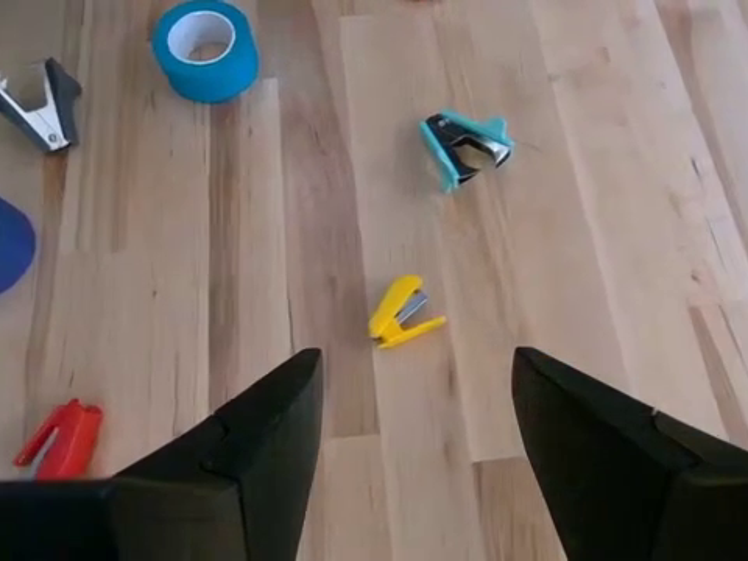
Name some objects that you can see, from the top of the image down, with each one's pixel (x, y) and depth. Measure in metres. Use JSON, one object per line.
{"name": "light blue tape roll", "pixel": [183, 28], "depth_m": 0.320}
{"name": "teal staple remover", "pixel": [444, 131], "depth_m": 0.304}
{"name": "yellow mini stapler", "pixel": [404, 298], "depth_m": 0.267}
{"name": "red mini stapler", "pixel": [63, 446], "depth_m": 0.243}

